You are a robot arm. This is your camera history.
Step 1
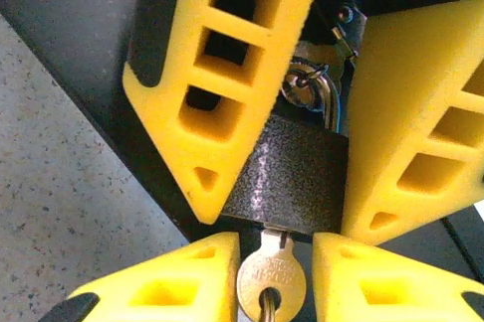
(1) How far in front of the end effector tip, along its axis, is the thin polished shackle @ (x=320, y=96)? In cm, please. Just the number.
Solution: 2.9
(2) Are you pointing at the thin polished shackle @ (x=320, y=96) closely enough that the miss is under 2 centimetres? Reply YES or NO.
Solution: NO
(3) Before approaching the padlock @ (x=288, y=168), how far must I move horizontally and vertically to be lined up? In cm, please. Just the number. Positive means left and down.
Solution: [-0.3, -2.1]
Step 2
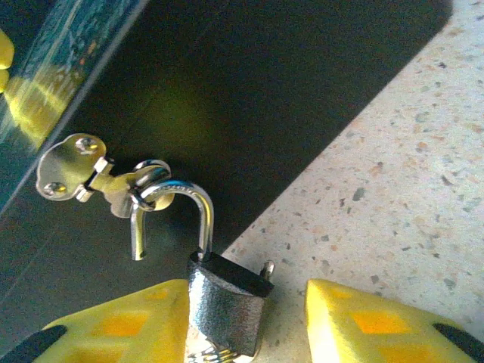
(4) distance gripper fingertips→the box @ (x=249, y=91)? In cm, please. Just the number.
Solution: 6.3
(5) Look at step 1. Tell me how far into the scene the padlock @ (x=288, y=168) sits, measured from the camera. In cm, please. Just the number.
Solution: 8.8
